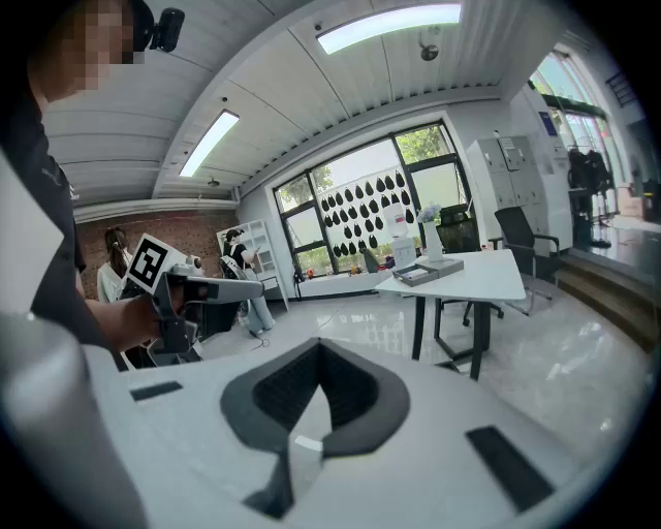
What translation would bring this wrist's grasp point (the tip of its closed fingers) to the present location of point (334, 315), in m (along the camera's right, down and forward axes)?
(0.170, 0.722, 2.176)

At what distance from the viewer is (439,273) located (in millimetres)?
689

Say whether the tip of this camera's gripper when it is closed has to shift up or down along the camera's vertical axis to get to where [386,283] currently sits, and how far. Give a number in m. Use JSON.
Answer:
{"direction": "down", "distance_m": 0.061}

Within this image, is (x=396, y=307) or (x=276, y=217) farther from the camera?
(x=276, y=217)

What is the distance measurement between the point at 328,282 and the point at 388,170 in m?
2.279

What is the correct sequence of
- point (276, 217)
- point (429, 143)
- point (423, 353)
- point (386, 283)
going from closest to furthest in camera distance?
point (386, 283) → point (423, 353) → point (429, 143) → point (276, 217)

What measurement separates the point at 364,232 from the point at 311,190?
132.3cm

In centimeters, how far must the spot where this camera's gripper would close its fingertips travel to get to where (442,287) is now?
73.2

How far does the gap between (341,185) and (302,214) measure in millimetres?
1014

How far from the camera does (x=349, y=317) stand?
208.7 cm

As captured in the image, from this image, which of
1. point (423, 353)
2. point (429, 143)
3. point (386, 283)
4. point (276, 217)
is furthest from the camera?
point (276, 217)

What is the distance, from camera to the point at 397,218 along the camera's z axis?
196.1 centimetres

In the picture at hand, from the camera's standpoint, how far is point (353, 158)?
2.509m

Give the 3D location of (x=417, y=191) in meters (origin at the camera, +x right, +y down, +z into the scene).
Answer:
(1.569, -1.207, 2.224)

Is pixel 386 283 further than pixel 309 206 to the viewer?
No

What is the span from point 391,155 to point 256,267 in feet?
10.965

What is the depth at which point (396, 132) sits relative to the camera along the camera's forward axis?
203.9 centimetres

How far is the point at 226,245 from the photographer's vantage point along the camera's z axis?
219.8 cm

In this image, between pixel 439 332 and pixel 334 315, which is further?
pixel 334 315

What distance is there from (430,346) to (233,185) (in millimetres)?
4296

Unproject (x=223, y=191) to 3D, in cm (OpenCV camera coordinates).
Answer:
(-231.2, -168.8, 307.4)

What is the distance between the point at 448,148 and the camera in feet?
5.912

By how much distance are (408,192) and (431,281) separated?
7.204 feet

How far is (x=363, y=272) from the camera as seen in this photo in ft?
8.919

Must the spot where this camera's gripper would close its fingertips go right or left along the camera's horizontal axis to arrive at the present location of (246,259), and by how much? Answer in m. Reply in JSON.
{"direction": "left", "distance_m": 1.126}

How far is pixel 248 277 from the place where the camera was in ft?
7.080

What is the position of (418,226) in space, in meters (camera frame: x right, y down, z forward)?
(1.573, -0.618, 2.299)
